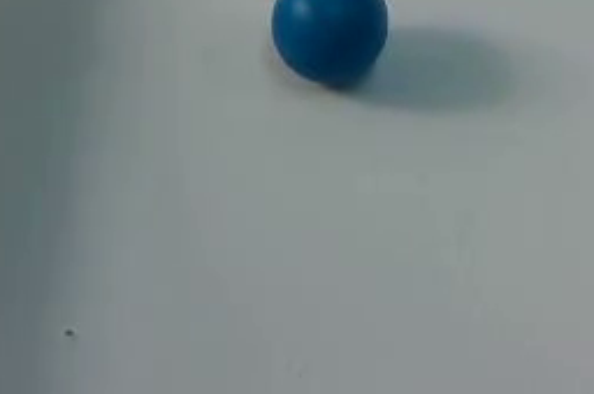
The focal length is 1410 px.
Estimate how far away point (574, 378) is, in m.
0.442
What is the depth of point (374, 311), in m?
0.460
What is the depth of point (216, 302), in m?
0.464
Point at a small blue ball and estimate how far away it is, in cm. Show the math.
Pixel: (326, 22)
Opposite edges: (275, 3), (384, 43)
Size in the image = √((384 − 275)² + (43 − 3)²) = 116 px
True size ≈ 4.2 cm
Distance from the camera = focal length × true size / size in the image = 1410 × 4.2 / 116 = 51.1 cm
